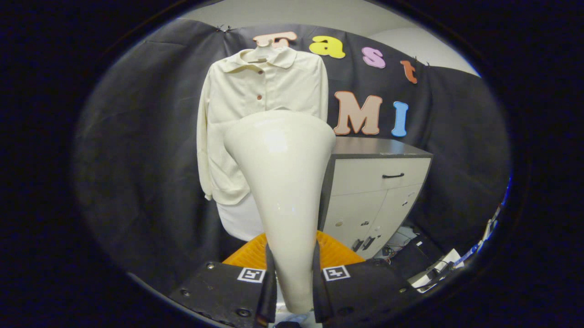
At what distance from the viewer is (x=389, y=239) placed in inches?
26.99

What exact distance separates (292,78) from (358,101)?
56.0cm

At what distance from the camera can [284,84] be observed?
357 mm

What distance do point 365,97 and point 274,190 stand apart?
913 millimetres

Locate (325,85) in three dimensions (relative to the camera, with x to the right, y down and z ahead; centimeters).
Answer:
(9.1, -30.0, 38.8)

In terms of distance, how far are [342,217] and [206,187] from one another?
20.24 inches

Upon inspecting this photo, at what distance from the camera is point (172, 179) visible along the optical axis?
46.3 centimetres

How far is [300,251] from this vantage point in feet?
0.307

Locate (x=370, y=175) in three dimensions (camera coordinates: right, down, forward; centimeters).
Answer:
(24.6, 2.7, 44.3)

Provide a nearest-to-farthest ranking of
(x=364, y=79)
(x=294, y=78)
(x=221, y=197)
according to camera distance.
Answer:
(x=294, y=78), (x=221, y=197), (x=364, y=79)

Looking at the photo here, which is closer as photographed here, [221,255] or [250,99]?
[250,99]

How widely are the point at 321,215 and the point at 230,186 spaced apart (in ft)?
1.102

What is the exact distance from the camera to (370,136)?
32.90 inches

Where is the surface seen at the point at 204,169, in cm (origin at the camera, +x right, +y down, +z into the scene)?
(-30.2, 0.5, 41.8)

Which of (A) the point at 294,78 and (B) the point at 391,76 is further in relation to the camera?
(B) the point at 391,76

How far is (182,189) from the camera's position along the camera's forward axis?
49.7cm

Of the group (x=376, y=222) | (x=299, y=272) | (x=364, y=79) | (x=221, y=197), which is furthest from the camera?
(x=364, y=79)

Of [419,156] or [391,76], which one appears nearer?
[419,156]

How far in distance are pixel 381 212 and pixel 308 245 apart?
59.6cm

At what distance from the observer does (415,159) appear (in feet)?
1.452

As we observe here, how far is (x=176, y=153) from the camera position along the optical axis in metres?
0.465

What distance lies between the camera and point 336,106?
0.747 metres

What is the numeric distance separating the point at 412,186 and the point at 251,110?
2.378 feet
